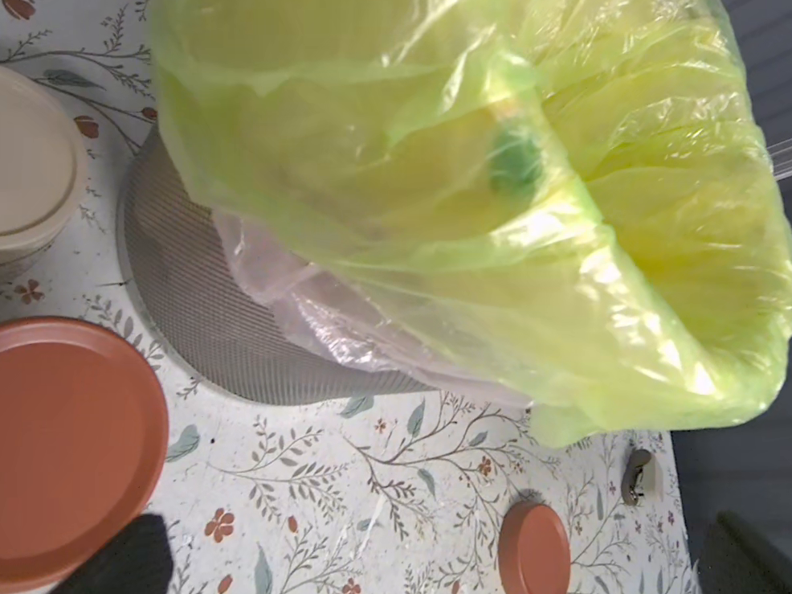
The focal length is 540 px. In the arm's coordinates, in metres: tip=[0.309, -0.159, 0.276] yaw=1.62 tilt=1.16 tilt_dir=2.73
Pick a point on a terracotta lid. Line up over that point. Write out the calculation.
Terracotta lid: pixel (18, 460)
Going straight down, the gripper lands at: (44, 543)
Error right in the image ~ -0.039 m
Error up in the image ~ 0.022 m
Image right, in the arm's axes = (cos(yaw), sin(yaw)) = (cos(1.62), sin(1.62)) = (-0.049, 0.999)
Image up, in the arm's axes = (-sin(yaw), cos(yaw)) = (-0.999, -0.049)
Move = error right * image right + error up * image up = -0.039 * (-0.049, 0.999) + 0.022 * (-0.999, -0.049) = (-0.020, -0.040) m
Goal = tip + move = (0.309, -0.159) + (-0.020, -0.040) = (0.289, -0.199) m
Distance to move = sqrt((-0.020)**2 + (-0.040)**2) = 0.045 m
Lined up to begin with (within 0.02 m)? 0.045 >= 0.02, so no
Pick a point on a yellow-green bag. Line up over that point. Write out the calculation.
Yellow-green bag: pixel (451, 67)
Going straight down, the gripper lands at: (44, 543)
Error right in the image ~ -0.015 m (measured parallel to the ground, though from here the point appears right of the landing spot)
Error up in the image ~ 0.080 m
Image right, in the arm's axes = (cos(yaw), sin(yaw)) = (cos(1.62), sin(1.62)) = (-0.049, 0.999)
Image up, in the arm's axes = (-sin(yaw), cos(yaw)) = (-0.999, -0.049)
Move = error right * image right + error up * image up = -0.015 * (-0.049, 0.999) + 0.080 * (-0.999, -0.049) = (-0.079, -0.019) m
Goal = tip + move = (0.309, -0.159) + (-0.079, -0.019) = (0.230, -0.178) m
Distance to move = sqrt((-0.079)**2 + (-0.019)**2) = 0.081 m
Lined up to begin with (within 0.02 m)? 0.081 >= 0.02, so no
